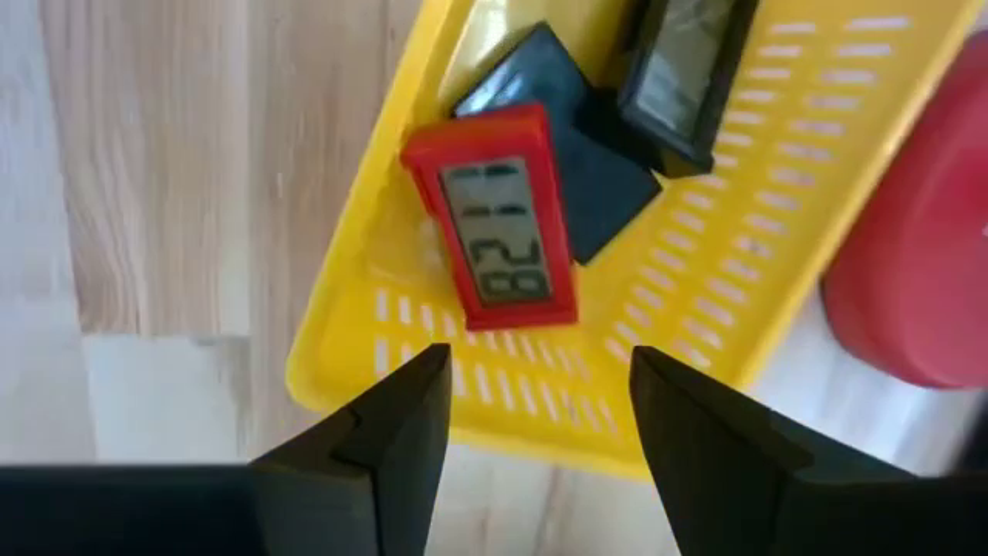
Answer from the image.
Suppose someone exchanges the positions of the digit display and the dark grey block located at x=689, y=65; where would the dark grey block located at x=689, y=65 sit relative to the digit display in the photo, left or right?
1: right
2: left
=> 2: left
Suppose the digit display gets towed away from the dark grey block located at x=689, y=65. Which side of the digit display is at the back, left or right?
1: left
2: right
=> 2: right
